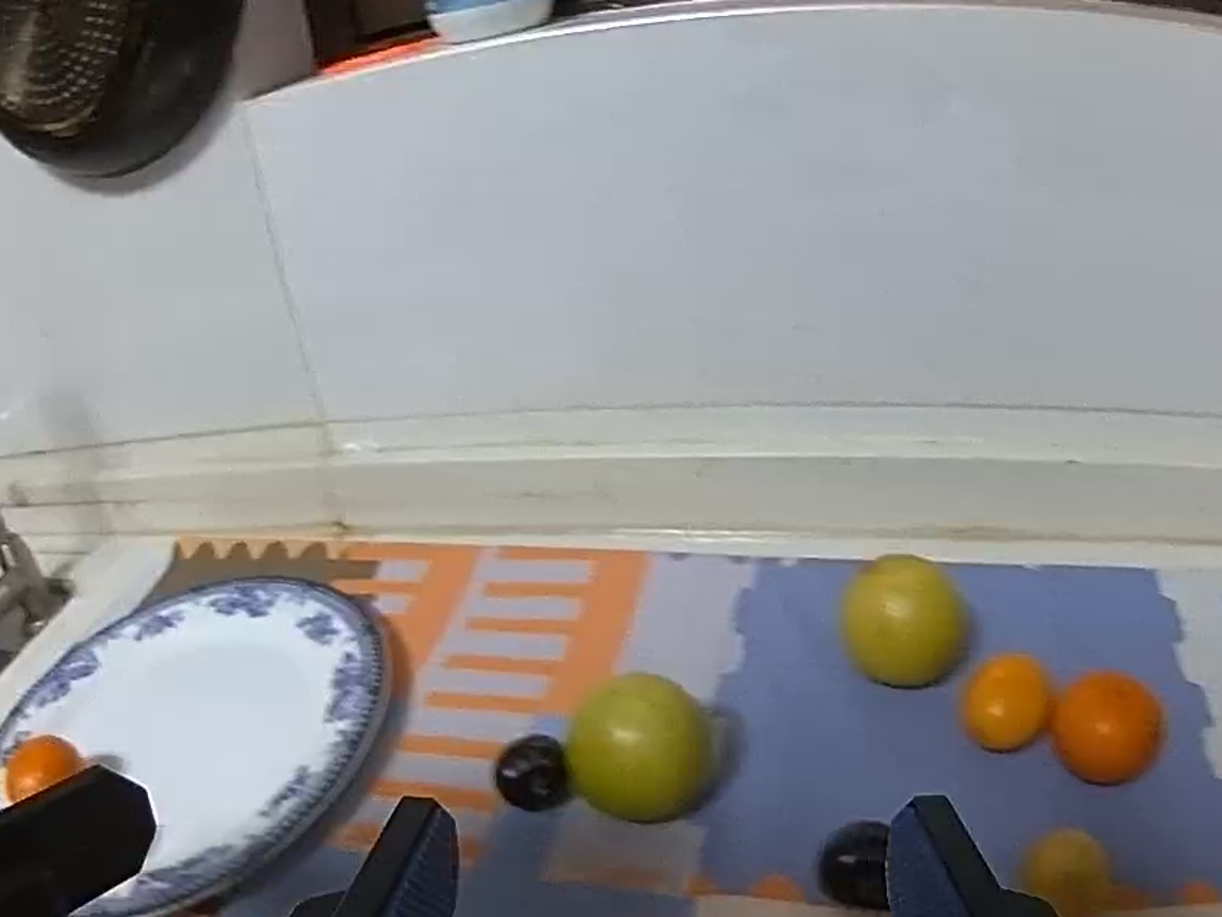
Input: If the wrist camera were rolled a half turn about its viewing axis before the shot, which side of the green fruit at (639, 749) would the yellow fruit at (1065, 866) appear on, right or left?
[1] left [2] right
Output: 1
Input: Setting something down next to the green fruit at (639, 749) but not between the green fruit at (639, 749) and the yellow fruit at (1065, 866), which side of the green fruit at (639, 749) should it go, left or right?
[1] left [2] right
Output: 1
